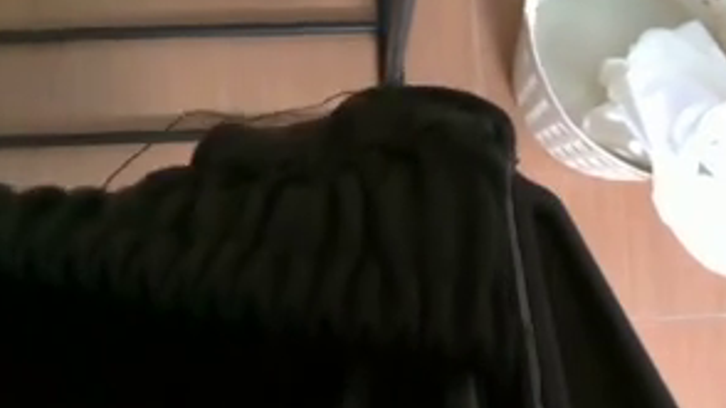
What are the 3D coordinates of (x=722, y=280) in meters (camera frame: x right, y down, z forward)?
(0.590, 0.125, 1.280)

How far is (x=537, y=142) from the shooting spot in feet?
4.20

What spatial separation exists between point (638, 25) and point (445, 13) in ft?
1.00

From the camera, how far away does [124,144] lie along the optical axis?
4.222ft

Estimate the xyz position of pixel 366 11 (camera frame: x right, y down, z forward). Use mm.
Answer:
(8, -308, 1305)

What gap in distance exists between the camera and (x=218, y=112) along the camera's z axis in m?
1.29

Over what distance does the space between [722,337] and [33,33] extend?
1202mm

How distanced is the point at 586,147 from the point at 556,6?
33.9cm

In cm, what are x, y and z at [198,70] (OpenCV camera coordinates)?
(-25.7, -21.0, 129.8)

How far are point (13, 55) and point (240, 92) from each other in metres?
0.36

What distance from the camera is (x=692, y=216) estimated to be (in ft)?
3.11

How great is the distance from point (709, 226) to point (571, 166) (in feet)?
1.06

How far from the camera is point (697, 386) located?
50.05 inches

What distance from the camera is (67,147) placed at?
128.6 centimetres

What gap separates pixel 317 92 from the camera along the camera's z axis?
50.96 inches

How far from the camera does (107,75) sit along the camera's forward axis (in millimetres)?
1298

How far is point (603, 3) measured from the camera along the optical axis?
1.26 m

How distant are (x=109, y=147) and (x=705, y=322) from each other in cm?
99.4
